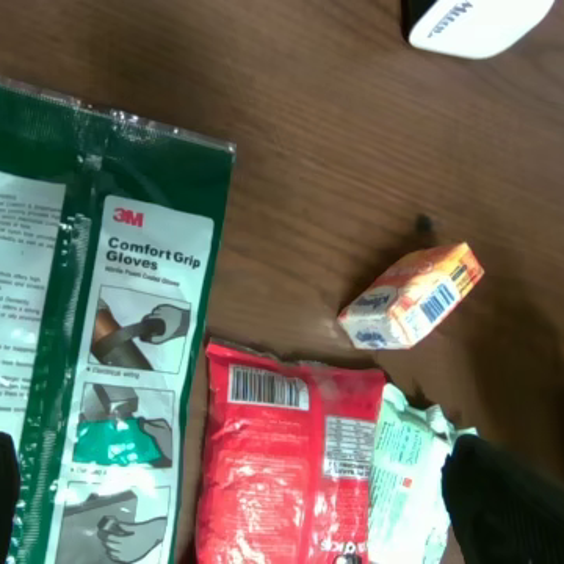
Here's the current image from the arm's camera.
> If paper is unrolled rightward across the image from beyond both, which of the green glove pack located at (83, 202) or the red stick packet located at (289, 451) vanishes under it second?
the red stick packet
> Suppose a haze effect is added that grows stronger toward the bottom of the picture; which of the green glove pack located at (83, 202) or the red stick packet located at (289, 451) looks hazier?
the red stick packet
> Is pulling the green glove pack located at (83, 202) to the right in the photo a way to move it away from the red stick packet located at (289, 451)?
no
